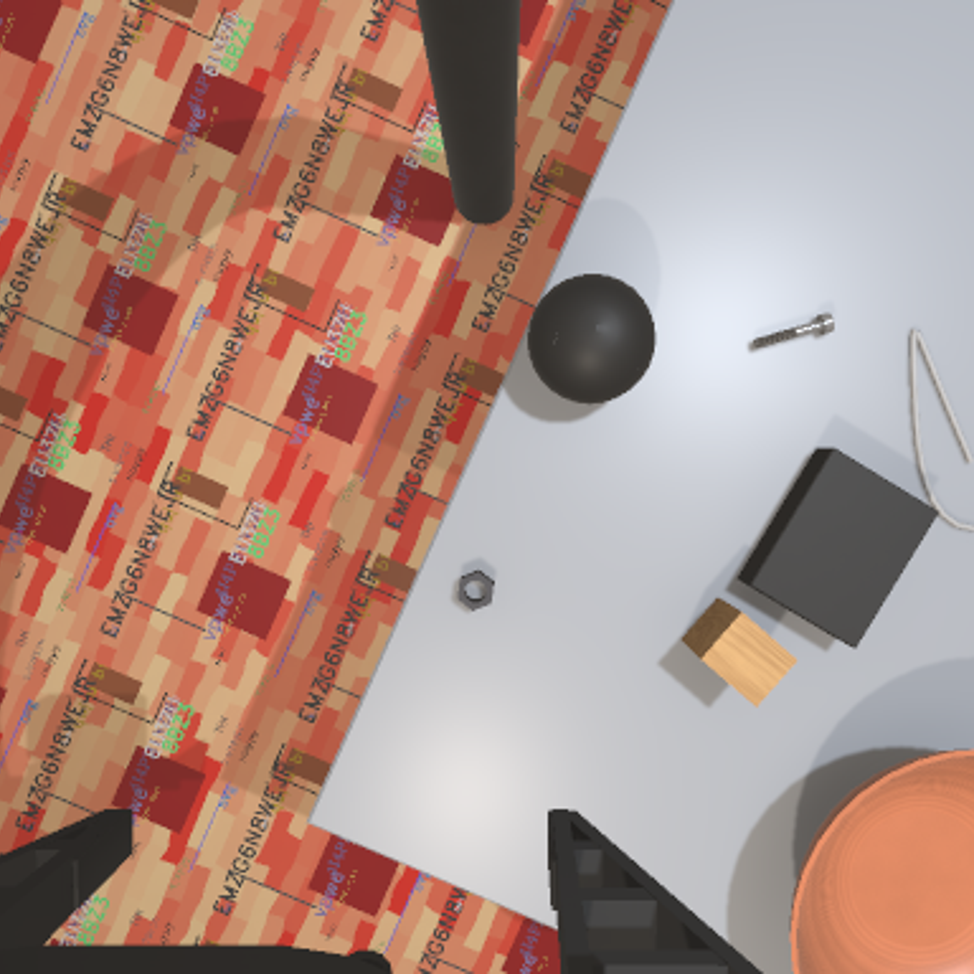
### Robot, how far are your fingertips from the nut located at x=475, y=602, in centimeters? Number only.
28.2

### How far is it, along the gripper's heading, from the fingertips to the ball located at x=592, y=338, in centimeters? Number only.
22.8

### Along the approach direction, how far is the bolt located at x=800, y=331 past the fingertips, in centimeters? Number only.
28.8

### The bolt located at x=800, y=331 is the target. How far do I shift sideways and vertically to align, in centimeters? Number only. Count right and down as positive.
[18.9, -13.6]

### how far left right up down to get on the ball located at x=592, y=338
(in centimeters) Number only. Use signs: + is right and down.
[6.6, -12.3]

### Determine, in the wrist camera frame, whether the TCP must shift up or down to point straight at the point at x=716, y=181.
up

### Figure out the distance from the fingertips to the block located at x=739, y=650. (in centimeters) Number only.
29.2

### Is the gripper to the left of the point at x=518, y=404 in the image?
yes

